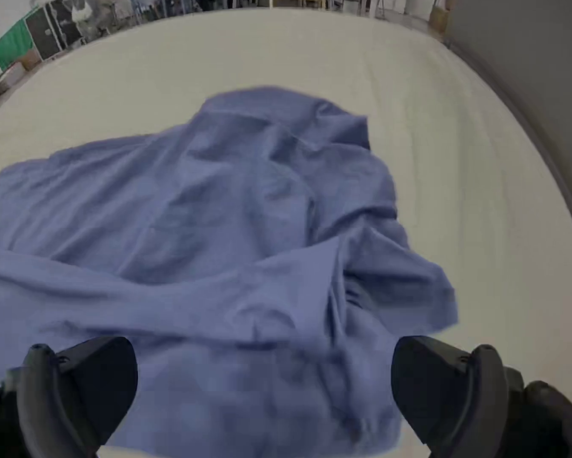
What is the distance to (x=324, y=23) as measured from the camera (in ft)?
1.799

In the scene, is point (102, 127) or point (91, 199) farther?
point (102, 127)

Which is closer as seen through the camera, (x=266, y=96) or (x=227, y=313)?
(x=227, y=313)

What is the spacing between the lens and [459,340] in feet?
0.522

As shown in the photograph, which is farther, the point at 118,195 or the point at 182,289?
the point at 118,195

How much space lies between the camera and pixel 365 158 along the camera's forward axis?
21.9 centimetres

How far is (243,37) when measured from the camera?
1.482 ft

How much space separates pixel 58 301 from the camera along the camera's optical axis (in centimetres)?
14.6

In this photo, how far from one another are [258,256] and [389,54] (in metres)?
0.550

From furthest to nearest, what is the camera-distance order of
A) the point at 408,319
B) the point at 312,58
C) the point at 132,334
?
the point at 312,58
the point at 408,319
the point at 132,334

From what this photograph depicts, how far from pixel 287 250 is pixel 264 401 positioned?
0.354 feet

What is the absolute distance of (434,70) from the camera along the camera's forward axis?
410mm

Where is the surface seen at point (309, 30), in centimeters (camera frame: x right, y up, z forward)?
(7.3, 51.4, 49.2)

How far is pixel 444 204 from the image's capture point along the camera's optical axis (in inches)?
8.80

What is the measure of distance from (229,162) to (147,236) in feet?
0.323

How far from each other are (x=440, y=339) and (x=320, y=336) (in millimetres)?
110

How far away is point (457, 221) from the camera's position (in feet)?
0.704

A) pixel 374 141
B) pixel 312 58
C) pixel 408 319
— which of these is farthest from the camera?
pixel 312 58

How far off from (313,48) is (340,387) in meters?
0.552

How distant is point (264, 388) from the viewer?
0.132 metres

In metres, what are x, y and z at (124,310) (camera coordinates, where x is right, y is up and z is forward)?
(-0.115, -0.059, 0.141)

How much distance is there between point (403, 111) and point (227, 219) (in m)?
0.295

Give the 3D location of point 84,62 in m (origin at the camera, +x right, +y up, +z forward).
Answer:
(-0.669, 0.577, 0.496)
